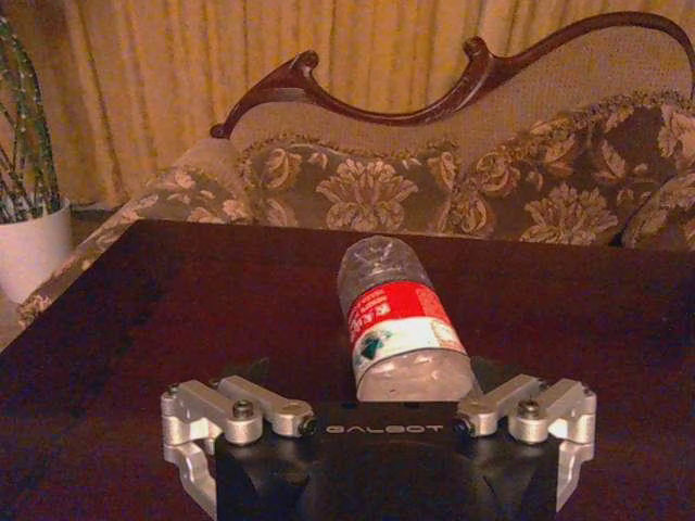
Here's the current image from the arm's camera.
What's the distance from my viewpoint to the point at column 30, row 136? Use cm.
About 149.3 cm
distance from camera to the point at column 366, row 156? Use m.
About 1.378 m
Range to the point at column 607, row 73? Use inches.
About 55.1 in
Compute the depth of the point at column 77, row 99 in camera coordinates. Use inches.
About 76.4 in
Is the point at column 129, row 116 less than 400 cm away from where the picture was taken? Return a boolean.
True
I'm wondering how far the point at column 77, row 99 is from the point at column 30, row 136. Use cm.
About 55.7 cm
